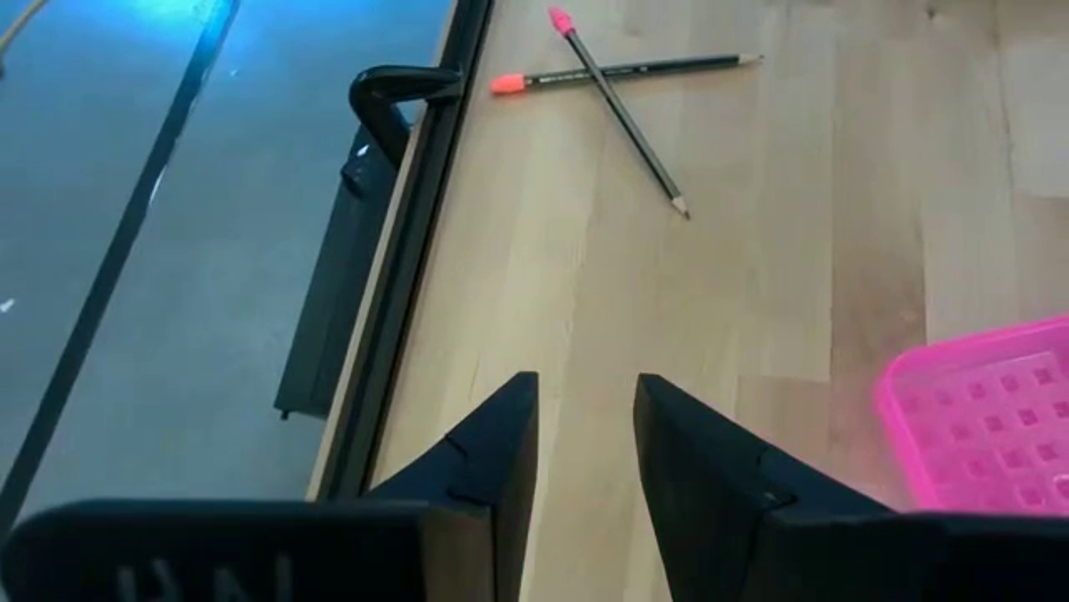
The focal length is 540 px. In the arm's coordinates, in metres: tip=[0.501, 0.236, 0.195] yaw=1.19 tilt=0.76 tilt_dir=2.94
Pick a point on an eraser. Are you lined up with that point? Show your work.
Eraser: at (506, 84)
Going straight down, the gripper lands at: (620, 482)
Offset right in the image ≈ -0.063 m
Offset up in the image ≈ 0.262 m
Image right, in the arm's axes = (cos(yaw), sin(yaw)) = (cos(1.19), sin(1.19)) = (0.372, 0.928)
Image up, in the arm's axes = (-sin(yaw), cos(yaw)) = (-0.928, 0.372)
Move = offset right * image right + offset up * image up = -0.063 * (0.372, 0.928) + 0.262 * (-0.928, 0.372) = (-0.267, 0.039) m
Goal = tip + move = (0.501, 0.236) + (-0.267, 0.039) = (0.234, 0.275) m
Distance to move = sqrt((-0.267)^2 + 0.039^2) = 0.270 m
Lined up (within 0.02 m)? 0.270 >= 0.02, so no
